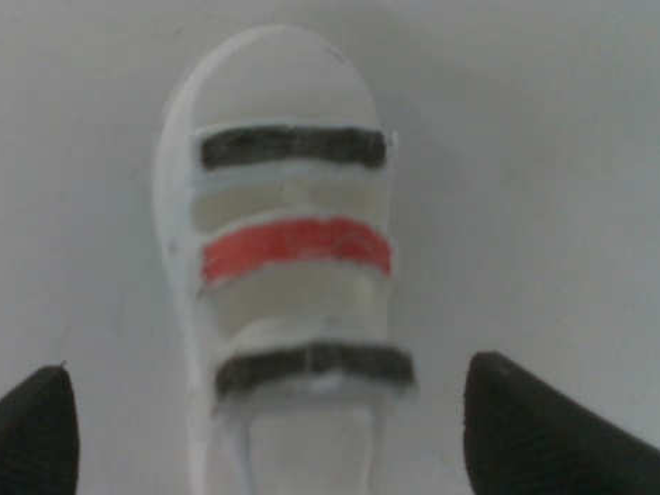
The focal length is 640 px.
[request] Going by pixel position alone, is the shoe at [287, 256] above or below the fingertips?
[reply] Above.
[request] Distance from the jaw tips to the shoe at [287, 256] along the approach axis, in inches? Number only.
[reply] 1.1
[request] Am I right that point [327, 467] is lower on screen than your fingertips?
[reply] Yes.
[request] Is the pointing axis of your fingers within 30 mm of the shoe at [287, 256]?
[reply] Yes.
